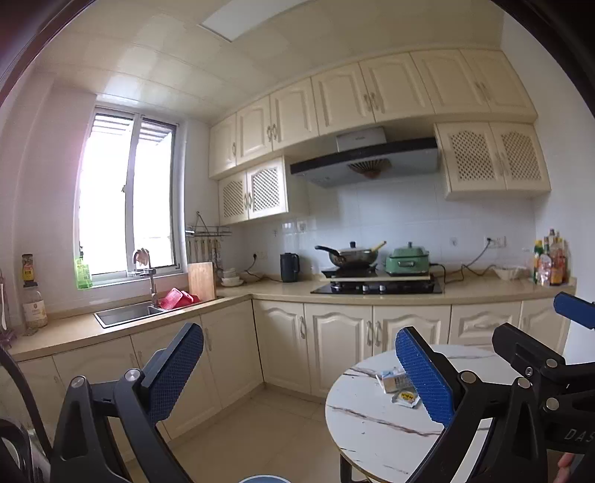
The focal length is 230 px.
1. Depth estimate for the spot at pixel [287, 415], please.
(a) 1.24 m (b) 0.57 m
(a)
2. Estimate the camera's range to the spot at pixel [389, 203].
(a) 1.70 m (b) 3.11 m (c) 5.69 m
(a)
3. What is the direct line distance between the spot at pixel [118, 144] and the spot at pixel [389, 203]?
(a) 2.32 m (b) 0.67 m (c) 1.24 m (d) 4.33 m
(a)
